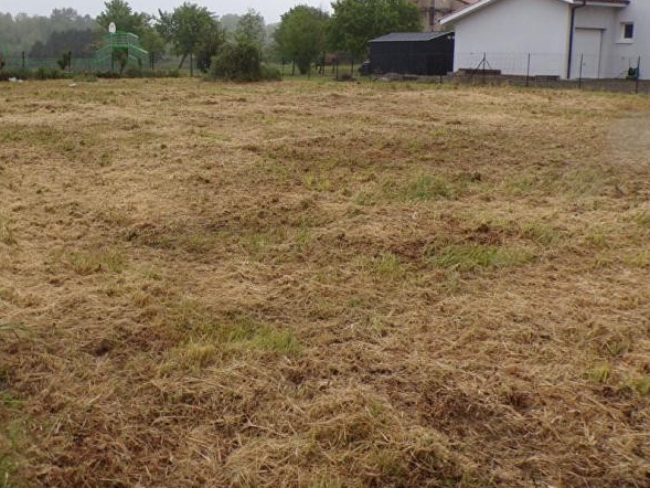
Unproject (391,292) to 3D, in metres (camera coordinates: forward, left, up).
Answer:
(4.24, -0.37, -0.27)

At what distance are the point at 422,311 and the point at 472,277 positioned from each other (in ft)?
2.26

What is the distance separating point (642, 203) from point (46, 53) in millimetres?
50496

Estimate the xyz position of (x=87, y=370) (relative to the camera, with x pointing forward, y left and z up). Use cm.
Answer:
(318, 104, -55)

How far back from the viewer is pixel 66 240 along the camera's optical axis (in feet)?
16.5

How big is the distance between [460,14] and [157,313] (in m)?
22.7

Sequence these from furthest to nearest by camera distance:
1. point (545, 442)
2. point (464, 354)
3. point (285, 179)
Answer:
point (285, 179) → point (464, 354) → point (545, 442)

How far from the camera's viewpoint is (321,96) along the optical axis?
16146mm

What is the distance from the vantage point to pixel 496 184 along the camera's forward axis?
710cm

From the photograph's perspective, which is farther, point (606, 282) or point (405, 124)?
point (405, 124)

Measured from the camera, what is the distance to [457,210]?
6073 mm

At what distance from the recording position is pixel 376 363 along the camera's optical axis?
3.34 m

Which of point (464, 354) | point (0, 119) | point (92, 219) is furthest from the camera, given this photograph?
point (0, 119)

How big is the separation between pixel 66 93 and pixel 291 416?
1494 cm

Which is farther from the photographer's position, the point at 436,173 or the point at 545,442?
the point at 436,173

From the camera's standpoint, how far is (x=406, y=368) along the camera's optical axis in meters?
3.31

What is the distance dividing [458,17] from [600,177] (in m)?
18.5

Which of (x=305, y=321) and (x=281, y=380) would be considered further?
(x=305, y=321)

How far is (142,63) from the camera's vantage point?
30900 mm

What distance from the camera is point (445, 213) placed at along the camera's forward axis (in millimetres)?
5940

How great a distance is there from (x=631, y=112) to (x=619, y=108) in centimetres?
59

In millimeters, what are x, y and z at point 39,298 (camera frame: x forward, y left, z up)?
(3925, 1559, -298)

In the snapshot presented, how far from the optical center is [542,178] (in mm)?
7446
